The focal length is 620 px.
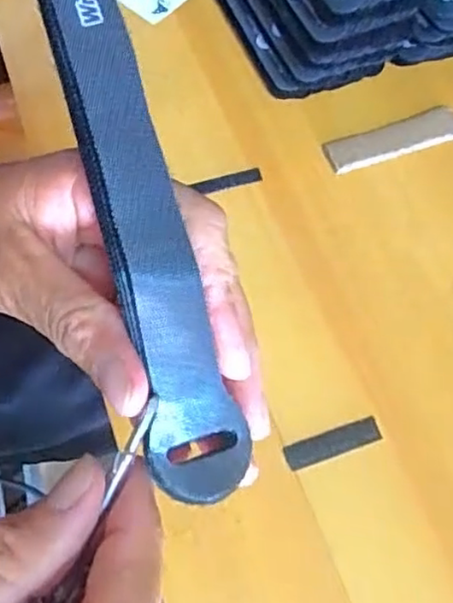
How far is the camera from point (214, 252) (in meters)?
0.178

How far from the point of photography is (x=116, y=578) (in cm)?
15.0

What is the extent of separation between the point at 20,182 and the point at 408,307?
0.245 m

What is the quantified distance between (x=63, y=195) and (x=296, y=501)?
0.631 ft

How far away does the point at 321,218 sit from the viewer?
0.366 metres

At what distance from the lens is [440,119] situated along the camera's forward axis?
396mm

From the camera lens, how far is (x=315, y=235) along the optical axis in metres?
0.365

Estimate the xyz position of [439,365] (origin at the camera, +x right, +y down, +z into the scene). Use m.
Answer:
(0.107, 0.027, 0.358)

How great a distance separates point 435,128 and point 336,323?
14.3cm

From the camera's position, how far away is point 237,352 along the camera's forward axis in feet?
0.581

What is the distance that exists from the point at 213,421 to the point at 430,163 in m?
0.272

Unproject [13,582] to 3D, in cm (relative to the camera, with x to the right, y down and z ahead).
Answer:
(-5.1, 6.3, 15.2)

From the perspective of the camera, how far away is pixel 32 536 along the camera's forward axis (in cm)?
15.8

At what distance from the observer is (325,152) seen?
376 mm

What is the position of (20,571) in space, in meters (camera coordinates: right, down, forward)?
(-0.049, 0.061, 0.153)

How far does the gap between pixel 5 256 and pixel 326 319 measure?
21.0 cm

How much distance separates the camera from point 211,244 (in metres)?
0.178
